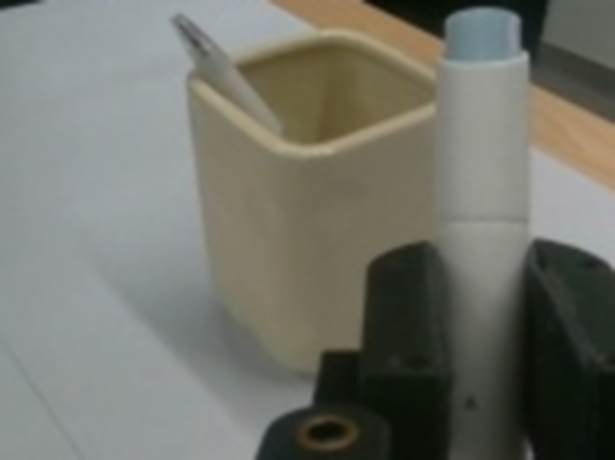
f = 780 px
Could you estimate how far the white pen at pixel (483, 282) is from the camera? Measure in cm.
9.0

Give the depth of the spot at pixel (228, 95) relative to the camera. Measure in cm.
28.4

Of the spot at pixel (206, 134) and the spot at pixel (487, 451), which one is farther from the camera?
spot at pixel (206, 134)

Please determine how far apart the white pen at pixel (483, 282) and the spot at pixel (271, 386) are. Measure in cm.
22.8

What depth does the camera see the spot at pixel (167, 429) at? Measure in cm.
29.4

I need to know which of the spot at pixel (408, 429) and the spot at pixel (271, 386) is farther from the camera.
spot at pixel (271, 386)

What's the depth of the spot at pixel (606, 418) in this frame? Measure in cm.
6.9

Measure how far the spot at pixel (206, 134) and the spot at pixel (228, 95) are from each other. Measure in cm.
1.6

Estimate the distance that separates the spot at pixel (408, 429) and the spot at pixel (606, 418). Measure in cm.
1.8

